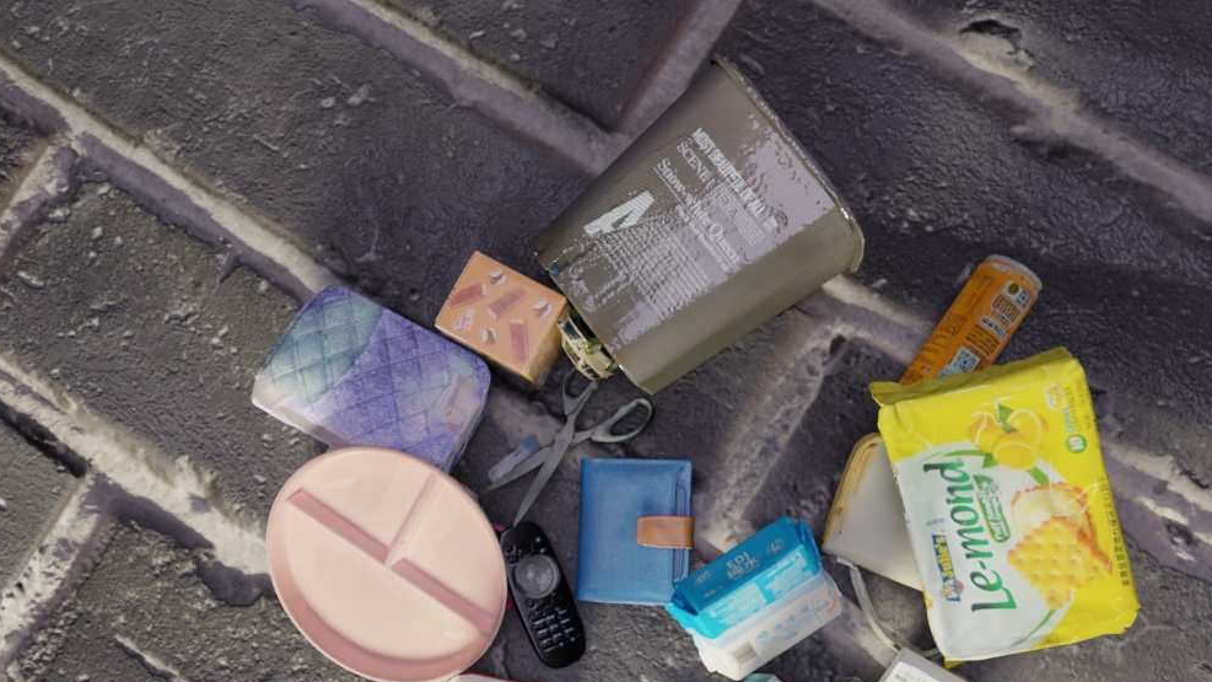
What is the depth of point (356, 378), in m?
0.99
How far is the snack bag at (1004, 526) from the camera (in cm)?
90.2
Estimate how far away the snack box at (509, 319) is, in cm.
101.8
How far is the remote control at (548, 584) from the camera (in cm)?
101.9
